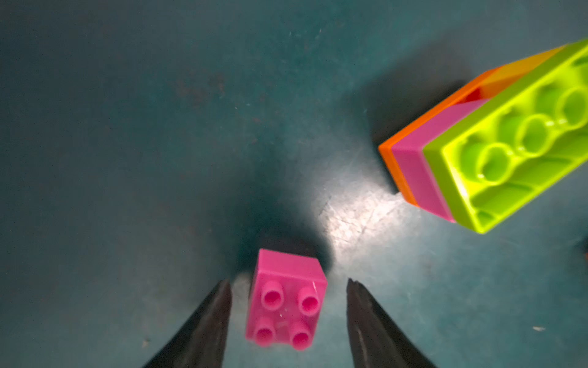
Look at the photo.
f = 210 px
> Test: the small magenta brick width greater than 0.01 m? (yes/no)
Yes.
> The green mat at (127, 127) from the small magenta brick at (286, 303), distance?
That's roughly 0.10 m.
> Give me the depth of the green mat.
It's roughly 0.09 m from the lens.
